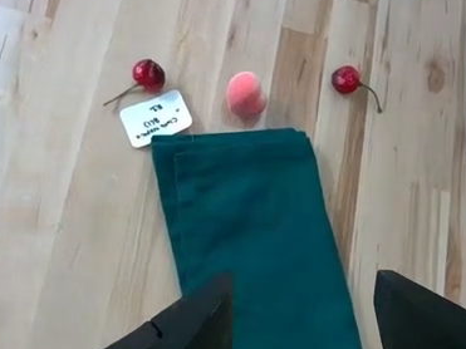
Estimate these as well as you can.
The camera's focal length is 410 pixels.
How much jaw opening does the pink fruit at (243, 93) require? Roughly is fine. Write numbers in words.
Three centimetres
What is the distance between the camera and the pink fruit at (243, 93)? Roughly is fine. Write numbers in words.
Thirty-one centimetres
